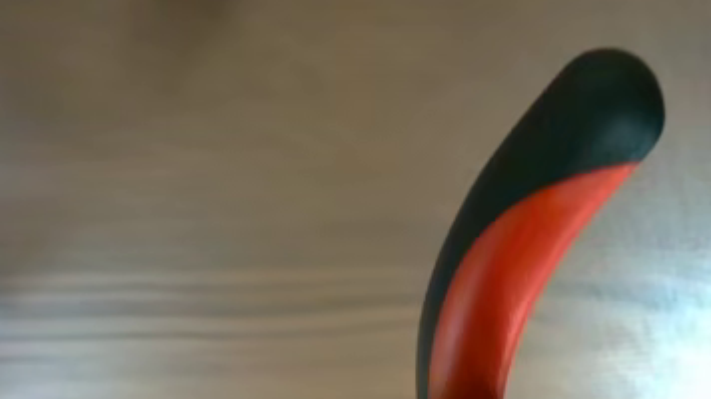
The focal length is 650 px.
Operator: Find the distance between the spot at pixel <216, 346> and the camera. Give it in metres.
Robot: 0.252
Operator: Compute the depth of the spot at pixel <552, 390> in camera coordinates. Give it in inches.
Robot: 9.3
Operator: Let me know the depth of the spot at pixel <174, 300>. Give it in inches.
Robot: 9.7
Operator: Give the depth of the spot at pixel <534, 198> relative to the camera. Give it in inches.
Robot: 2.9
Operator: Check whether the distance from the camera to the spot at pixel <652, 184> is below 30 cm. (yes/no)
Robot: Yes
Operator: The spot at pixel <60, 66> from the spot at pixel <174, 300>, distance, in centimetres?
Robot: 8.7
